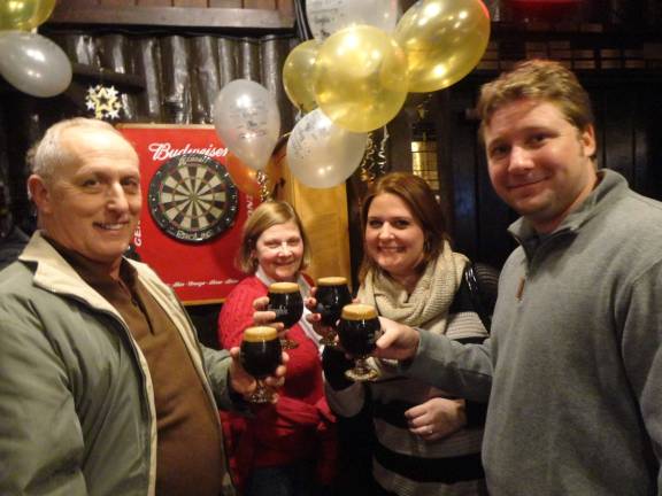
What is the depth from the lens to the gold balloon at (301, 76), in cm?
257.6
